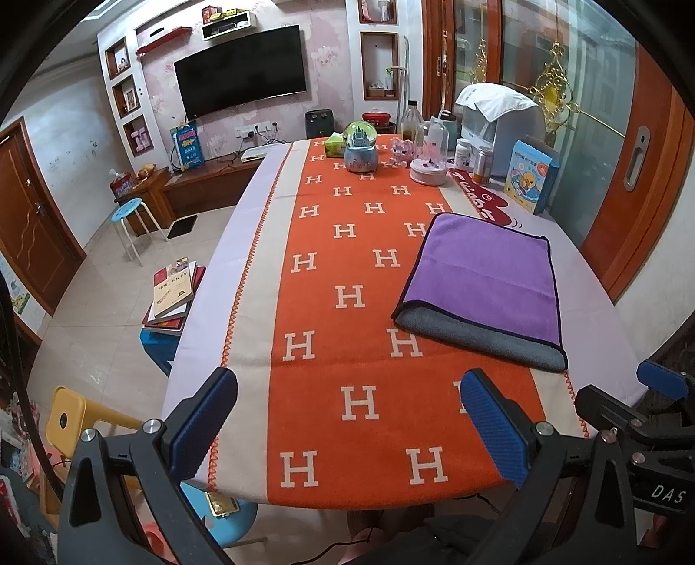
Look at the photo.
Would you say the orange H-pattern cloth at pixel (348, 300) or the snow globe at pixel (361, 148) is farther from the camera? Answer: I'd go with the snow globe.
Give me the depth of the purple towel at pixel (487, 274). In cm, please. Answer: 44.0 centimetres.
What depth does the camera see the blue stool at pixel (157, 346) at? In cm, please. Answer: 72.5 centimetres from the camera.
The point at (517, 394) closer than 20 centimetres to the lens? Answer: no
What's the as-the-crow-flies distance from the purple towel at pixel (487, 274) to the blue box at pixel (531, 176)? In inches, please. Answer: About 14.6 inches, straight-line.
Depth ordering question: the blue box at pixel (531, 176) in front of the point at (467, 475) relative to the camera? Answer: no
